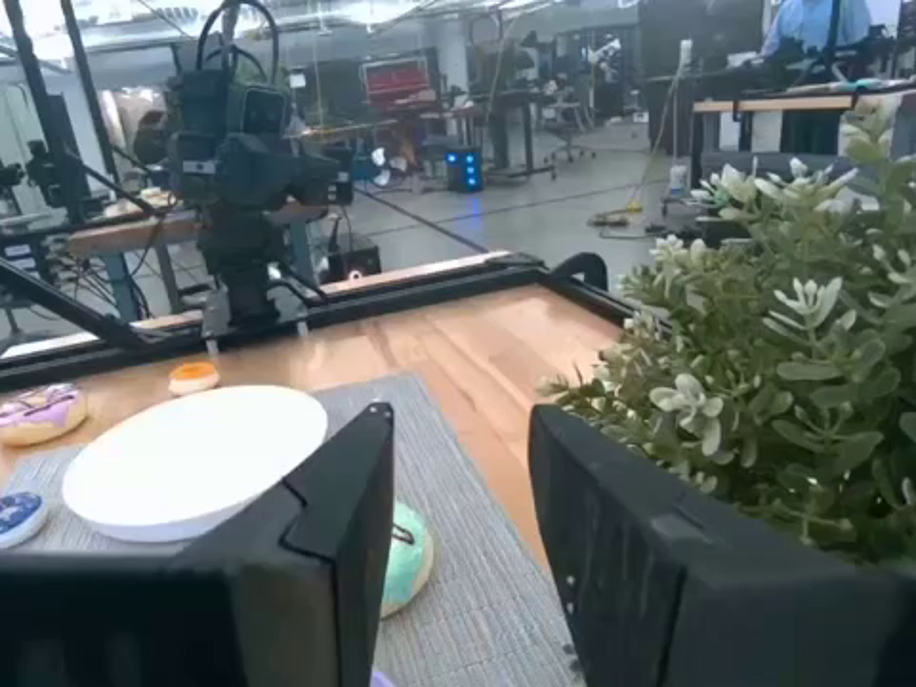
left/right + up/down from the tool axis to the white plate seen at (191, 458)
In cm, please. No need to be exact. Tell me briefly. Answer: Move the gripper 17 centimeters left and 20 centimeters down.
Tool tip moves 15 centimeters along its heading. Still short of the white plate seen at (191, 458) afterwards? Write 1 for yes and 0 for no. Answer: 1
